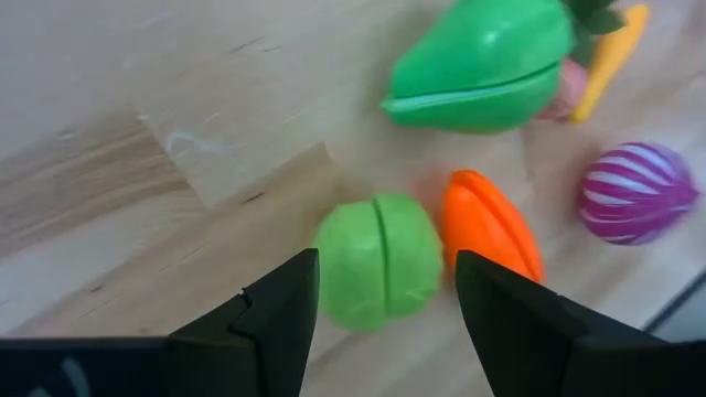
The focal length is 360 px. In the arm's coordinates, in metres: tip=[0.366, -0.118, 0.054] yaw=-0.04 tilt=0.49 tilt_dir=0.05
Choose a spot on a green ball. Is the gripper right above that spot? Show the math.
Green ball: pixel (378, 244)
Where the gripper would land: (376, 255)
Offset right in the picture ≈ 0.002 m
Offset up in the picture ≈ 0.003 m
Picture right, in the arm's axes = (cos(yaw), sin(yaw)) = (cos(-0.04), sin(-0.04)) = (0.999, -0.040)
Picture up, in the arm's axes = (-sin(yaw), cos(yaw)) = (0.040, 0.999)
Move = offset right × picture right + offset up × picture up = 0.002 × (0.999, -0.040) + 0.003 × (0.040, 0.999) = (0.002, 0.003) m
Target = tip + move = (0.366, -0.118) + (0.002, 0.003) = (0.368, -0.115) m
Length of the move = √(0.002² + 0.003²) = 0.004 m
Lined up (within 0.02 m)? 0.004 < 0.02, so yes
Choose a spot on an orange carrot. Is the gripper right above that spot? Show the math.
Orange carrot: pixel (619, 42)
Where the gripper would land: (376, 255)
Offset right in the picture ≈ 0.147 m
Offset up in the picture ≈ 0.073 m
Picture right, in the arm's axes = (cos(yaw), sin(yaw)) = (cos(-0.04), sin(-0.04)) = (0.999, -0.040)
Picture up, in the arm's axes = (-sin(yaw), cos(yaw)) = (0.040, 0.999)
Move = offset right × picture right + offset up × picture up = 0.147 × (0.999, -0.040) + 0.073 × (0.040, 0.999) = (0.150, 0.067) m
Target = tip + move = (0.366, -0.118) + (0.150, 0.067) = (0.516, -0.051) m
Length of the move = √(0.150² + 0.067²) = 0.164 m
Lined up (within 0.02 m)? 0.164 ≥ 0.02, so no
